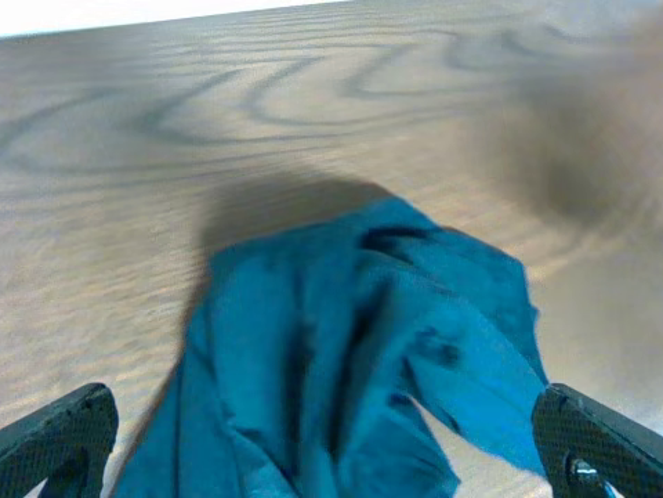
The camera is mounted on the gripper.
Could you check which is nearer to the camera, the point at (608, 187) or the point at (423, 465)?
The point at (423, 465)
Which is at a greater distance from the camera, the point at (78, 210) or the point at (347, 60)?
The point at (347, 60)
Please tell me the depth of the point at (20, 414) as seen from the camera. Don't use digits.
Two hundred ninety-six millimetres
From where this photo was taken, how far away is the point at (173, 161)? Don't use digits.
Three hundred seventy-four millimetres
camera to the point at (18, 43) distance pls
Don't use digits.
Three hundred sixty-one millimetres
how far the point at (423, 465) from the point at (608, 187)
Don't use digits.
Three hundred eighty-six millimetres
